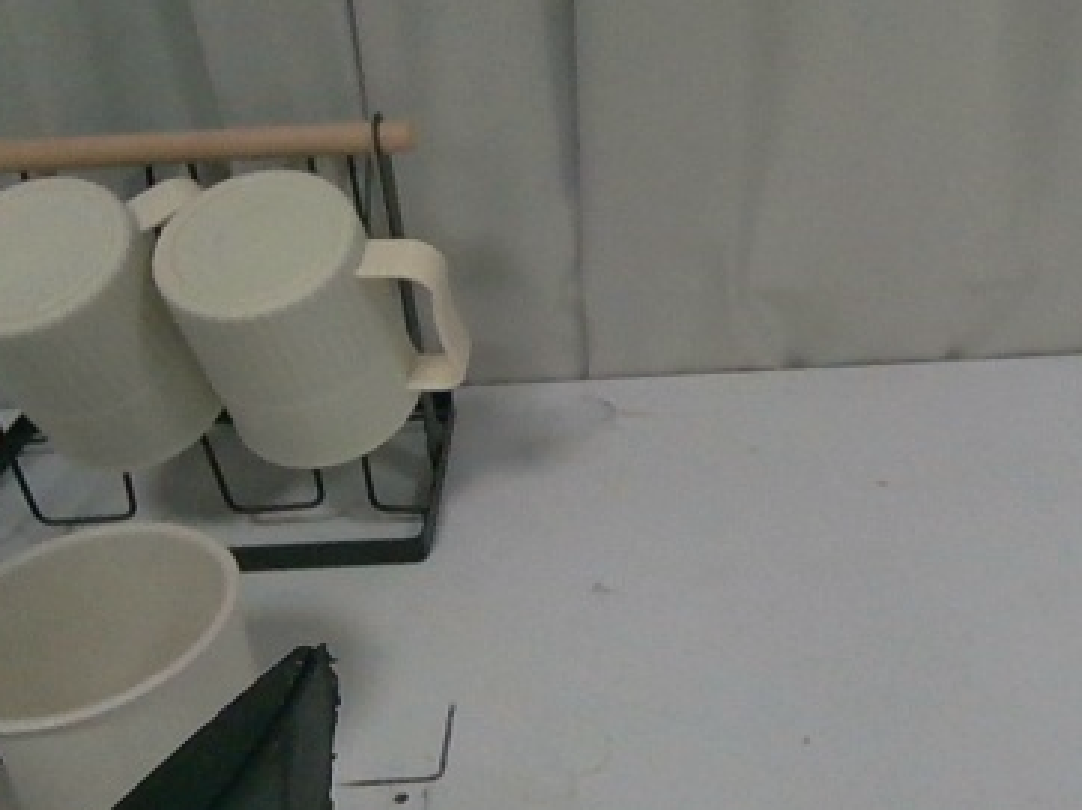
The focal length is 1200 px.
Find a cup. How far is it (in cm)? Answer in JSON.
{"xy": [279, 294], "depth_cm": 41.7}
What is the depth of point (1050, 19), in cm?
52.9
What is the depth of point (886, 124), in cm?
55.4
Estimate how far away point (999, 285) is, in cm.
61.8
